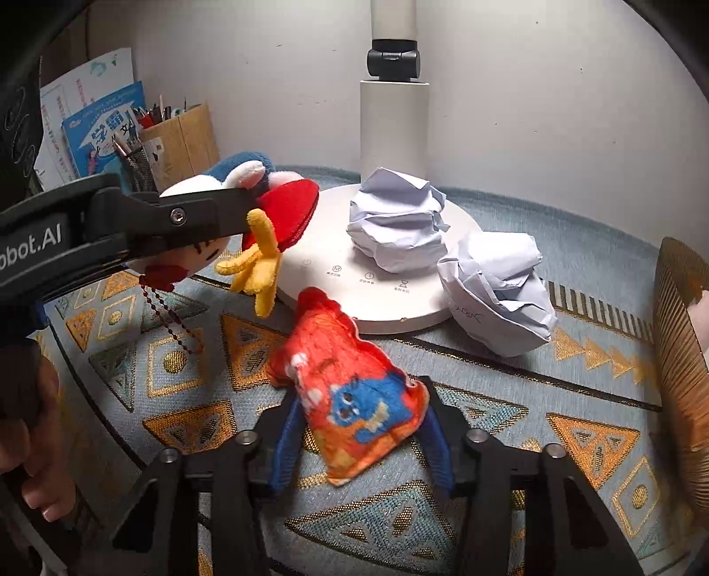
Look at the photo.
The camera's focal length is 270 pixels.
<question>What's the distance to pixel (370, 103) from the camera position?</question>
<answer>Approx. 155 millimeters</answer>
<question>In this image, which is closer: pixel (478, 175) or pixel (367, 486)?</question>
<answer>Pixel (367, 486)</answer>
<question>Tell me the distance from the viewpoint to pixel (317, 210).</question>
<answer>Approx. 194 millimeters</answer>
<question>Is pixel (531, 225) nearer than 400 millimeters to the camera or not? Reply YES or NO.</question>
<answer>YES</answer>
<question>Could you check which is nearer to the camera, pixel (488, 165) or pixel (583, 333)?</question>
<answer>Pixel (583, 333)</answer>
